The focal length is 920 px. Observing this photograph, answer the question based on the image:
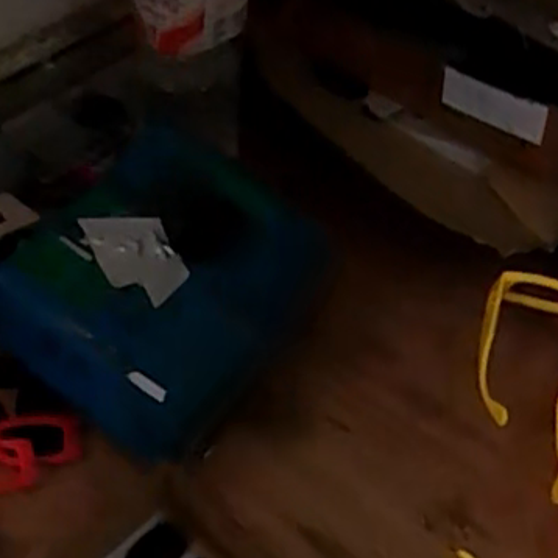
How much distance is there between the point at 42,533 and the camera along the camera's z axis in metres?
0.661

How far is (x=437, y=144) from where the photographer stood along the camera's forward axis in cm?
85.8

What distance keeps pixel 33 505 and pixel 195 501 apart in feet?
0.402

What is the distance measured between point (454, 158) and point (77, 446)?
42.8 centimetres

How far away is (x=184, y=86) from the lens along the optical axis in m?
0.848

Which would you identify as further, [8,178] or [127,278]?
[8,178]

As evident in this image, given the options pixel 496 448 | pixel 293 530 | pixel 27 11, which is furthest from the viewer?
pixel 27 11

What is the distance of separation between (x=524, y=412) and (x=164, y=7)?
452 mm

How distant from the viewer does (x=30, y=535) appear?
66.4cm

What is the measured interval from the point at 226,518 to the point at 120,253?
213 mm

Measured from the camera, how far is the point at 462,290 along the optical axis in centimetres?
80.7

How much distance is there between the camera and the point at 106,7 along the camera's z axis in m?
0.838

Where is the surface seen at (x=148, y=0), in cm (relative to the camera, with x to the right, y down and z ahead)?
(-11.0, -23.5, 77.6)

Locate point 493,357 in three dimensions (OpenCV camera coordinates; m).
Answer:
(0.183, 0.068, 0.807)

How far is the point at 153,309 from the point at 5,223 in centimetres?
24.1

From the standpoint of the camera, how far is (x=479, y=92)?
0.838 metres

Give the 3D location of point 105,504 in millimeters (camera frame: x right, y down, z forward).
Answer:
(-128, 166, 667)

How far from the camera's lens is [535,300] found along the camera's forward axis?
819 millimetres

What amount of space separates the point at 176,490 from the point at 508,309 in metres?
0.337

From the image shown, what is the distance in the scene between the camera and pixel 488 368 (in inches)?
31.62

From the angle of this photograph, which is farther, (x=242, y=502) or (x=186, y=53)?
(x=186, y=53)

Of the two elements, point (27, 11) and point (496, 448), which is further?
point (27, 11)

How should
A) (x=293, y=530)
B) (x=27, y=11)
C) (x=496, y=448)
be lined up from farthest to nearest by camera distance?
(x=27, y=11) > (x=496, y=448) > (x=293, y=530)
